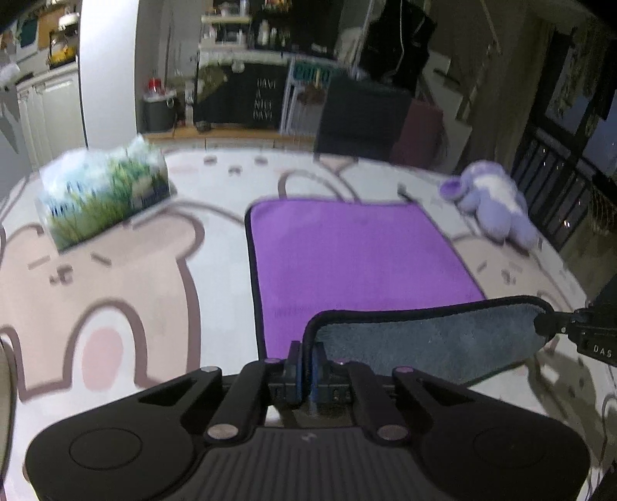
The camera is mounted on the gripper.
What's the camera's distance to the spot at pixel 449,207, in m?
roughly 0.493 m
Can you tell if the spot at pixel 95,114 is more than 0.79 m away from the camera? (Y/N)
Y
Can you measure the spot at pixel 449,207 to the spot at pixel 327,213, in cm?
roughly 27.3 cm
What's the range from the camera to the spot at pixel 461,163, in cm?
roughly 236.5 cm
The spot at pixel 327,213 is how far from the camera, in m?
roughly 0.382 m
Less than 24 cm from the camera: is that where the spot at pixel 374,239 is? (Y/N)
N
